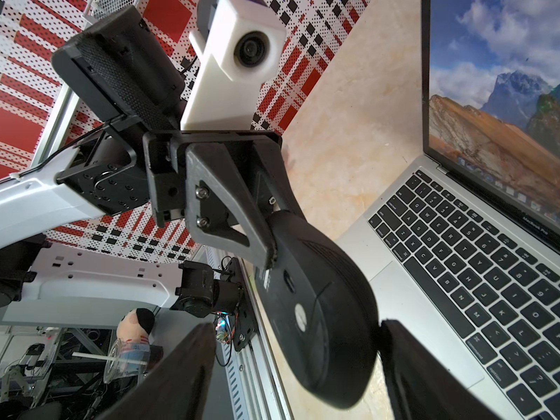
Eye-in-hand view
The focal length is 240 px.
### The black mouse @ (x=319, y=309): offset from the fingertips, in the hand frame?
Right by 0.4 inches; up by 0.6 inches; forward by 0.1 inches.

